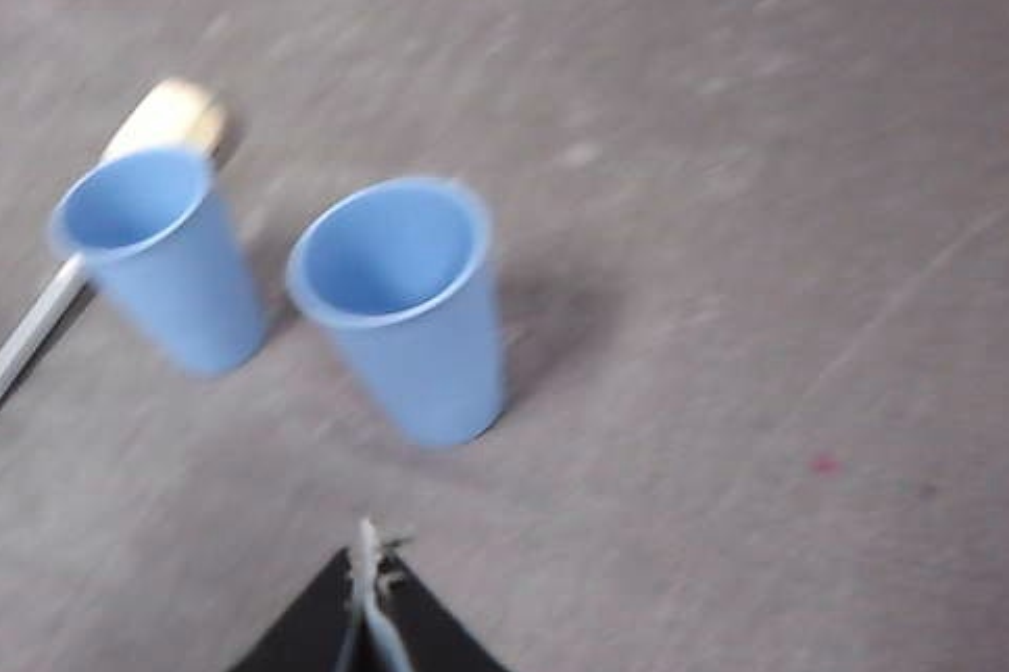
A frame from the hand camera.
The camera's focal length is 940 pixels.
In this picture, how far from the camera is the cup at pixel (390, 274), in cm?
Approximately 43.6 cm
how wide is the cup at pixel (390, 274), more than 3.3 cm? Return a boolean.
True
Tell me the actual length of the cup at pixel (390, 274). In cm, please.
Approximately 11.6 cm
